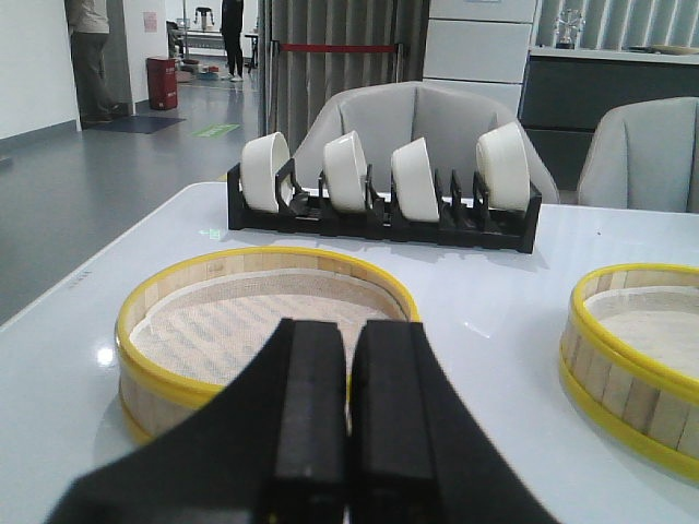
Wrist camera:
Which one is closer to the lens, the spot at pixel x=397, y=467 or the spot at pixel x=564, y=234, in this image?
It's the spot at pixel x=397, y=467.
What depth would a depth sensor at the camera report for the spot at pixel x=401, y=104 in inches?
Roughly 40.0 inches.
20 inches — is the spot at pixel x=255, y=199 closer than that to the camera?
no
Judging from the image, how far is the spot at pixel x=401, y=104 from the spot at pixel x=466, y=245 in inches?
approx 16.5 inches
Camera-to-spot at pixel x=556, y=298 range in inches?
22.8 inches, roughly.
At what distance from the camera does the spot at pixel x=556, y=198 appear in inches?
The camera is 35.7 inches from the spot at pixel x=556, y=198.
